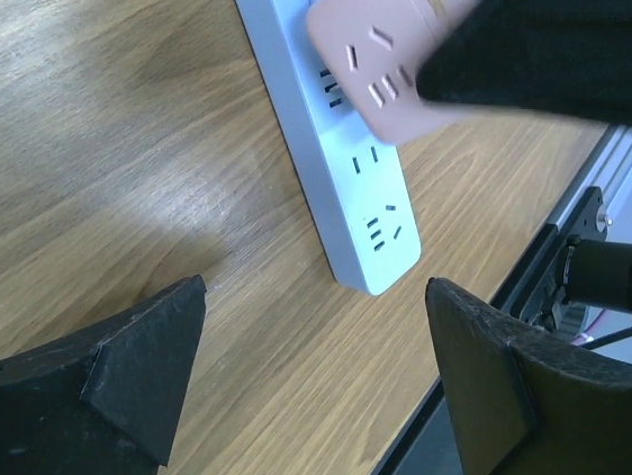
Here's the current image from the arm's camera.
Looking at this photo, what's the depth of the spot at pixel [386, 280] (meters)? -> About 0.215 m.
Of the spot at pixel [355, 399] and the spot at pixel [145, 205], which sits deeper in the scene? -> The spot at pixel [355, 399] is the more distant one.
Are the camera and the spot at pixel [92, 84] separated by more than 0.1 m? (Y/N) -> Y
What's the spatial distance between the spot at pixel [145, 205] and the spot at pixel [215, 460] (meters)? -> The distance is about 0.117 m.
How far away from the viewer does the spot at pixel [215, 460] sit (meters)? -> 0.197 m.
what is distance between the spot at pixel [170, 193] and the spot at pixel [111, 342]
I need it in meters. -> Looks like 0.090 m.
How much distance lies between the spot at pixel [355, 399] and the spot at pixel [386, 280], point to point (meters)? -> 0.082 m or so.
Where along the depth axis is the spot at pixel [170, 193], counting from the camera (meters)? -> Somewhere near 0.172 m.
